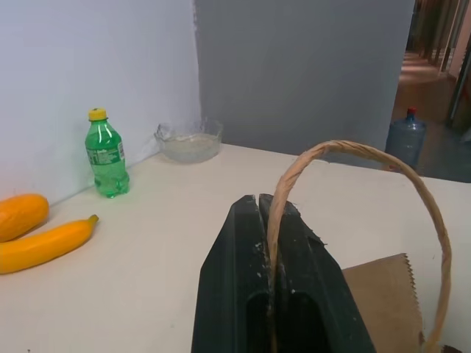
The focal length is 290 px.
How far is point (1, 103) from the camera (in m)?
0.43
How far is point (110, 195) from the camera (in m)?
0.54
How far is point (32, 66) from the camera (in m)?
0.46
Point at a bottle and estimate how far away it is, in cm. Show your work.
Location: (104, 145)
Endpoints: (95, 109), (116, 195)
Size in the image = √((116 - 95)² + (195 - 109)²) = 89 px
True size ≈ 16.0 cm
Distance from the camera = focal length × true size / size in the image = 290 × 16.0 / 89 = 52.1 cm
